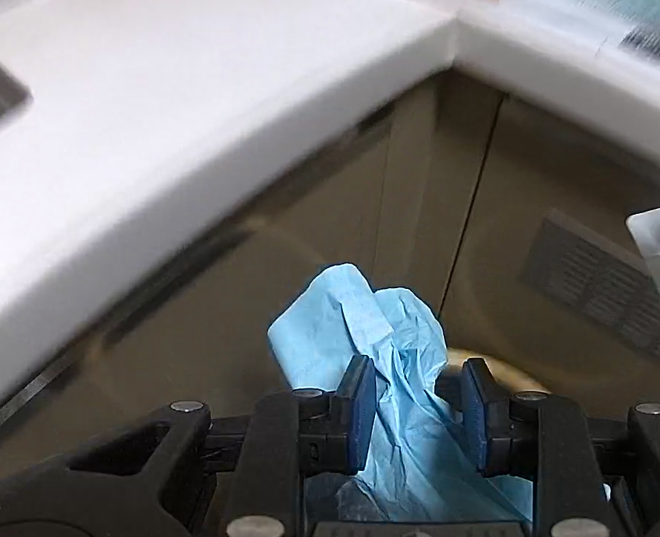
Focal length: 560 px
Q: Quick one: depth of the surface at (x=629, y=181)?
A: The camera is 33.6 cm from the surface at (x=629, y=181).
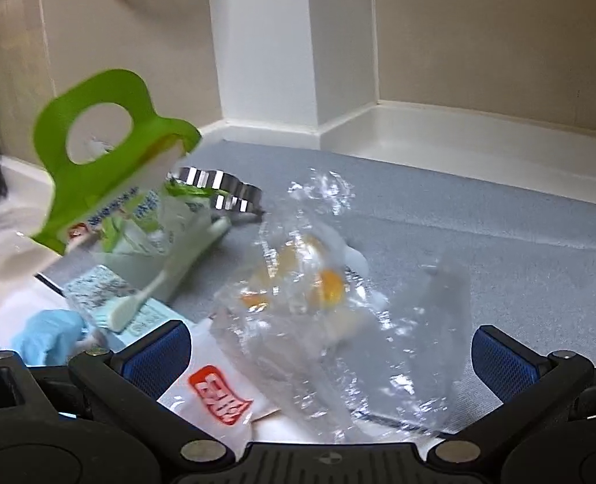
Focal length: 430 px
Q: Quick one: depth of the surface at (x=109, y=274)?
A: The camera is 30.1 cm from the surface at (x=109, y=274).
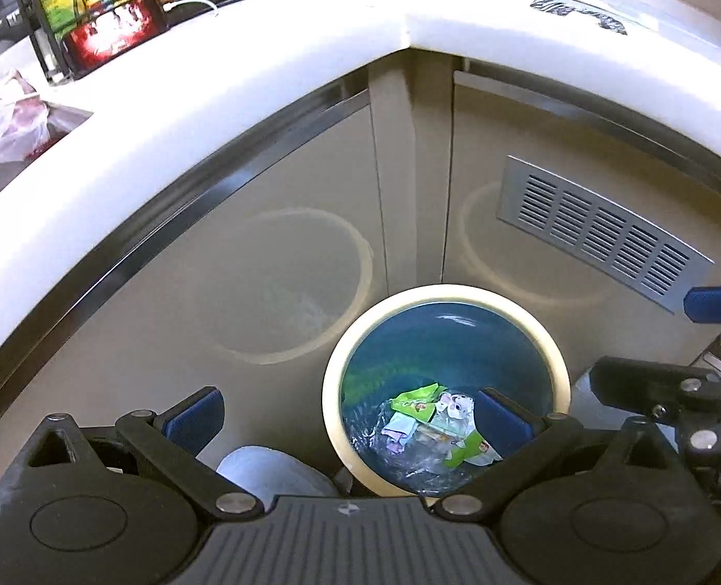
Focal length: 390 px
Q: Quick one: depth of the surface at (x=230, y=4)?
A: The camera is 49.6 cm from the surface at (x=230, y=4).
